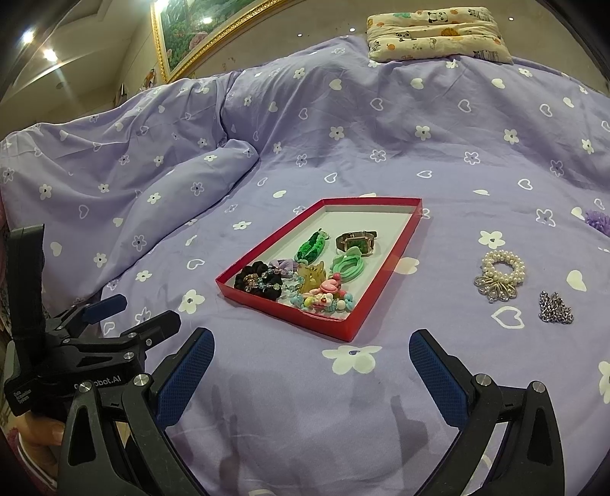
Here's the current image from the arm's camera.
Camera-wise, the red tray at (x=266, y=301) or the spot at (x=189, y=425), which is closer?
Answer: The closer one is the spot at (x=189, y=425).
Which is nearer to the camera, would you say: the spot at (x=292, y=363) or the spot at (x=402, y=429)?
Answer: Going with the spot at (x=402, y=429).
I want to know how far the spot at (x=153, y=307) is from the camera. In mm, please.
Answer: Approximately 334 mm.
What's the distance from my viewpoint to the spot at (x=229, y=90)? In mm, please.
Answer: Its depth is about 773 mm.
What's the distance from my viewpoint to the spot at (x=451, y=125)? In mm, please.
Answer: I'd say 442 mm.
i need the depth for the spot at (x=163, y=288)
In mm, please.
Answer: The spot at (x=163, y=288) sits about 363 mm away.
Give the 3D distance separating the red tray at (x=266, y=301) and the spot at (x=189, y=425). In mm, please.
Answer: The distance is about 147 mm.
